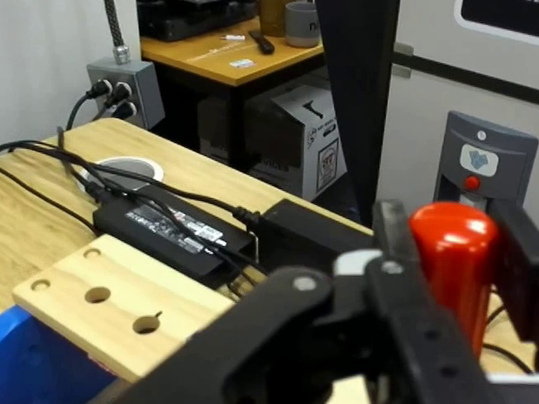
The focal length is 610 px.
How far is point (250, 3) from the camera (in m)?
1.520
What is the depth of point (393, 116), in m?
0.765
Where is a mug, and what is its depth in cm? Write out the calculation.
Location: (300, 11)
Edge pixels: (301, 1), (303, 47)
Apparent size = √((303 − 301)² + (47 − 1)²) = 46 px
Actual size ≈ 10.4 cm
Depth = focal length × actual size ÷ apparent size = 610 × 10.4 ÷ 46 = 137.9 cm
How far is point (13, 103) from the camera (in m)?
1.130
